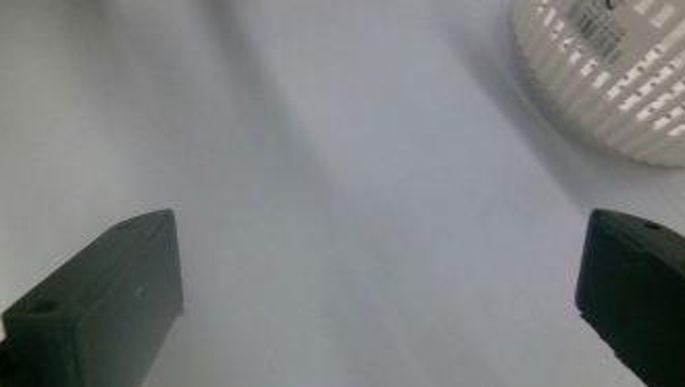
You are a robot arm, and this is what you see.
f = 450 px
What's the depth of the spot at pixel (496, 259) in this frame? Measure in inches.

8.2

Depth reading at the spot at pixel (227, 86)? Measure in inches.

9.3

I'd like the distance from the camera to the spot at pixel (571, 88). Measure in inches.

8.7

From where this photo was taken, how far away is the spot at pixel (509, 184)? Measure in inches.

8.8

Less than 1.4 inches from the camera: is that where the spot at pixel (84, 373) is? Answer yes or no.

no

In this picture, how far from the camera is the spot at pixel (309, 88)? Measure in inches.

9.4

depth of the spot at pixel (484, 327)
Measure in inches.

7.8

